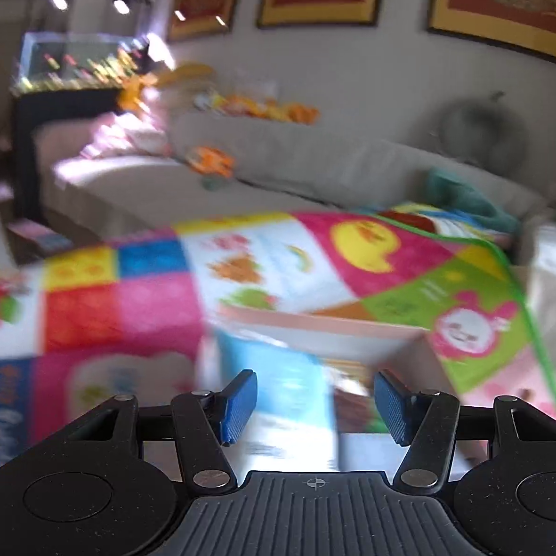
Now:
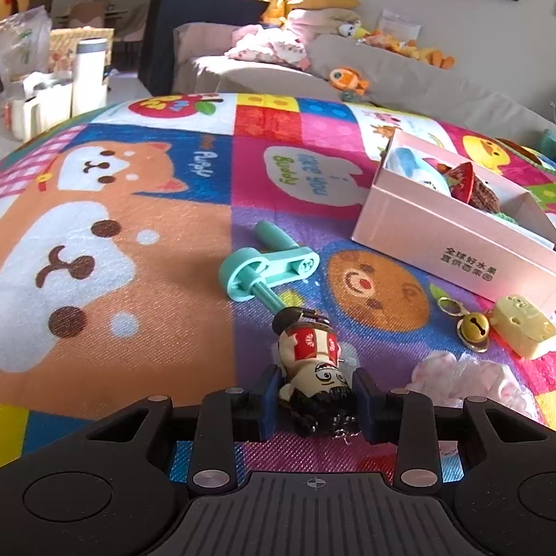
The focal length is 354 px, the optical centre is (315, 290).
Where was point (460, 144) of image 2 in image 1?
[330, 245]
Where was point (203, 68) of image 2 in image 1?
[62, 180]
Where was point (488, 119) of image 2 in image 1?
[365, 174]
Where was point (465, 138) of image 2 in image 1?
[337, 230]
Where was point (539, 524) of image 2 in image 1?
on the gripper
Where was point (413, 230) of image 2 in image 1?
hidden
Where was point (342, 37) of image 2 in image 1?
[200, 112]
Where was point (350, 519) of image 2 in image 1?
on the gripper
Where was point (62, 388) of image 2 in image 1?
out of view
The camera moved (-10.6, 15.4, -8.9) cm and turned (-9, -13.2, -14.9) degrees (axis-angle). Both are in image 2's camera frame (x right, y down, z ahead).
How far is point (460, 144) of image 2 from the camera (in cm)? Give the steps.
In image 1: (330, 245)
Lens distortion: too large to triangulate
Depth ≈ 60.0 cm
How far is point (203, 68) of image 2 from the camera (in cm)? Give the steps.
In image 1: (62, 180)
Lens distortion: too large to triangulate
Depth ≈ 146.1 cm
